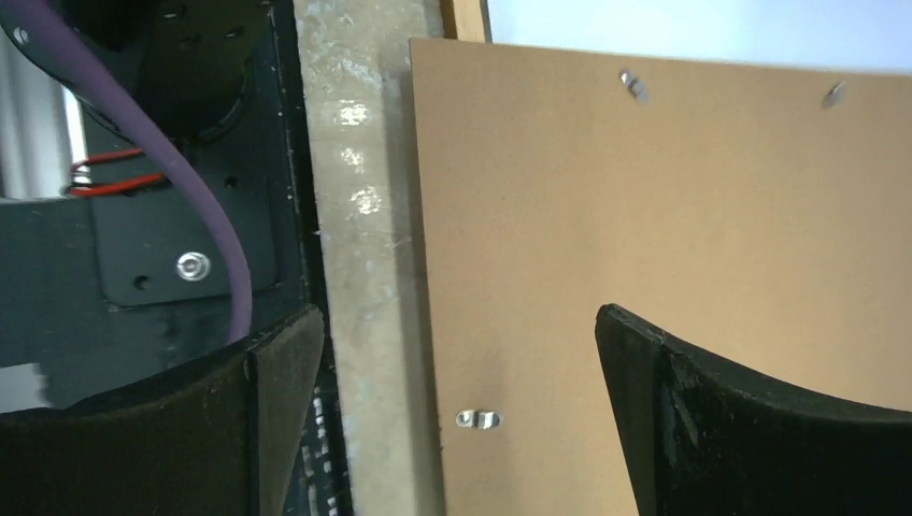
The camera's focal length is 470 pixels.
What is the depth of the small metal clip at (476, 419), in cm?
25.1
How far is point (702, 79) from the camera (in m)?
0.290
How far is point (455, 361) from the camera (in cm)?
24.4
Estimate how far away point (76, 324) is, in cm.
18.9
